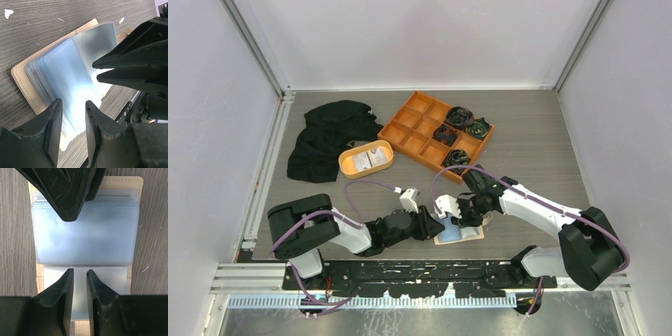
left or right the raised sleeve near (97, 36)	Right.
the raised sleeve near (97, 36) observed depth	21.4 cm.
